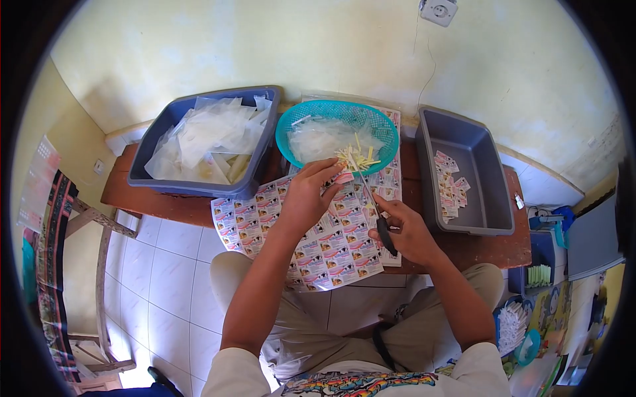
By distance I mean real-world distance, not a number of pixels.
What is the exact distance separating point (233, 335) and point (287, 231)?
0.673 ft

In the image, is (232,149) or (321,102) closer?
(232,149)

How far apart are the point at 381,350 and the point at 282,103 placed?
785mm

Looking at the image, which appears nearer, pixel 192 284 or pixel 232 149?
pixel 232 149

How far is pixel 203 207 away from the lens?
534 mm

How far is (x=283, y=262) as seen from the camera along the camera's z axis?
1.036 feet

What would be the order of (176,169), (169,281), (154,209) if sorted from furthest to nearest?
(169,281)
(154,209)
(176,169)

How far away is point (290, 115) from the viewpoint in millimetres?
522

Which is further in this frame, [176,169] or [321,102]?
[321,102]

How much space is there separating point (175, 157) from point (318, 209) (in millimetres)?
496

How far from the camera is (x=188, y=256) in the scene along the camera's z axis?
77.4cm

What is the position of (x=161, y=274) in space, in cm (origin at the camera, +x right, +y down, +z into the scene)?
(-78.6, 33.7, 73.1)

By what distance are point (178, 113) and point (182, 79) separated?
5.27 inches

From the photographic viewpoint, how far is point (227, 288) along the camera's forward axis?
34.3 cm

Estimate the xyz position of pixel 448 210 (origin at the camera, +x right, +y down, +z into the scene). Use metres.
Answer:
(0.377, 0.013, 0.515)

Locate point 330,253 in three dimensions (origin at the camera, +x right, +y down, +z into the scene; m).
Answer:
(0.023, 0.115, 0.487)

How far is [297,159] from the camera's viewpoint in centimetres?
50.7

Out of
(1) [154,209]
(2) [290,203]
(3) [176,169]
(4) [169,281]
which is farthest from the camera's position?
(4) [169,281]

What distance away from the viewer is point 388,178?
560 millimetres

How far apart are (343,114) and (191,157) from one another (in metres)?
0.456

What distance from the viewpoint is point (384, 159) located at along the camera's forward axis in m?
0.491

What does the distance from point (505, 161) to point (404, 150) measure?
49.2 centimetres

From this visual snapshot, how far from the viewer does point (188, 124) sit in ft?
1.694
